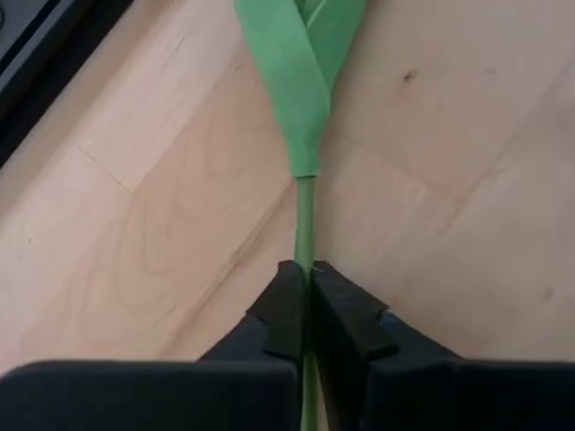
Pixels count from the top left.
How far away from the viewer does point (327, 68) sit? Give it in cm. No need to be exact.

13 cm

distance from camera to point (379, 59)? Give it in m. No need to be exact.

0.13 m

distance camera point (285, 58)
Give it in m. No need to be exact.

0.12 m

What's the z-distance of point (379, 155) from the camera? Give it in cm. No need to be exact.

12 cm

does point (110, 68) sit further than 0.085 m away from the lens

Yes

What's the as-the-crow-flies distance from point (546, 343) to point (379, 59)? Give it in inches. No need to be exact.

4 in

